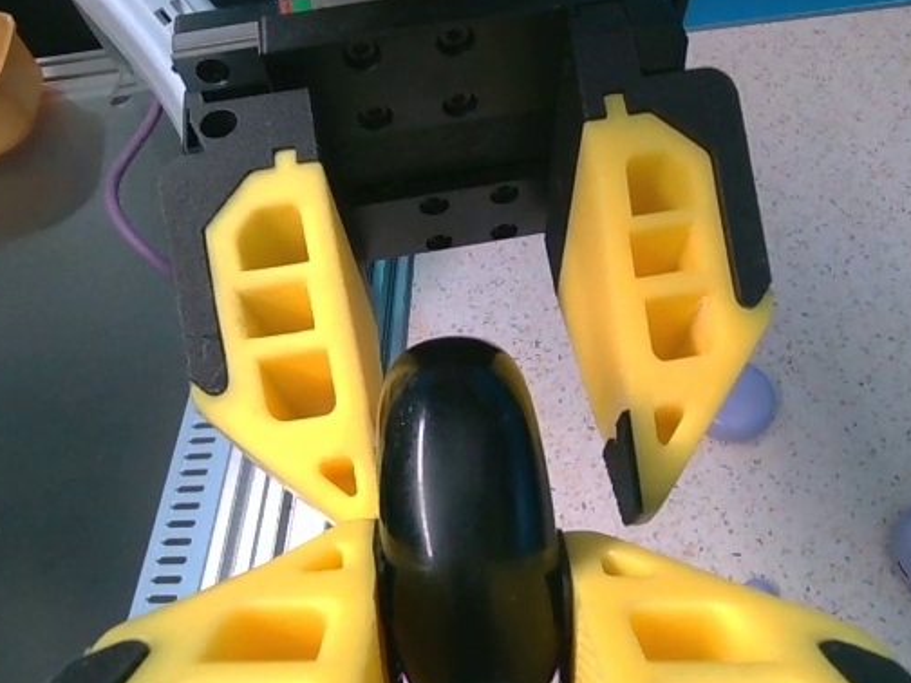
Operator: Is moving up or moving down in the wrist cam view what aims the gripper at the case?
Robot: up
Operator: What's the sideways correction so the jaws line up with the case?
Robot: 0.2cm left
